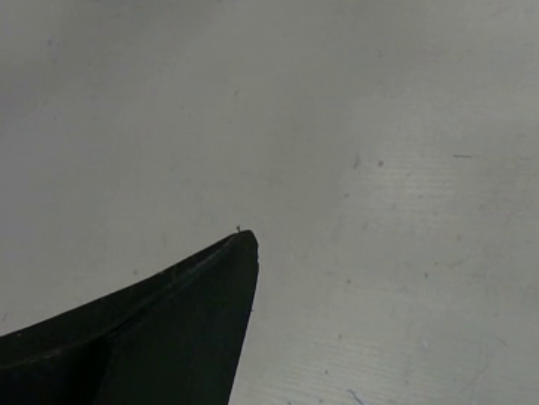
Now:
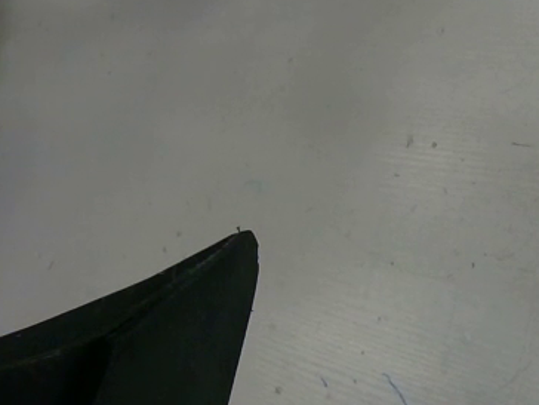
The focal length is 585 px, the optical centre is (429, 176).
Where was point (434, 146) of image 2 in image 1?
[380, 164]
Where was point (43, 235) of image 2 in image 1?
out of view
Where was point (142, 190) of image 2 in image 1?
[96, 232]
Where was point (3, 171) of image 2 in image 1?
out of view
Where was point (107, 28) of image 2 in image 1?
[50, 75]
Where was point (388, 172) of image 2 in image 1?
[338, 193]
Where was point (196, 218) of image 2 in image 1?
[152, 255]
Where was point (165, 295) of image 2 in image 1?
on the gripper
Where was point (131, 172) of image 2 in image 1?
[83, 216]
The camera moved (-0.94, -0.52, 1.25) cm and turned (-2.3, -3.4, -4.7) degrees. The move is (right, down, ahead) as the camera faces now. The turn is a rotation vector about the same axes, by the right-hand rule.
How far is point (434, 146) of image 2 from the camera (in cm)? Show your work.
Match in image 1: (380, 164)
Lens distortion: small
With the camera's turn undone = (380, 164) rotated by (2.3, 3.4, 4.7) degrees = (417, 138)
Disparity in x = 417 − 434 = -17 px
Pixels from centre = 417 − 429 = -12 px
Depth = (focal length × move right − pixels from centre × move ahead) / disparity = (585 × (-0.94) − (-12) × 1.25) / (-17) = (-549.9 − (-15)) / (-17) = -534.9 / (-17) = 31.5 cm
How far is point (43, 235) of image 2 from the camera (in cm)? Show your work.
Match in image 1: out of view, so can't triangulate
Depth ≈ 42.6 cm
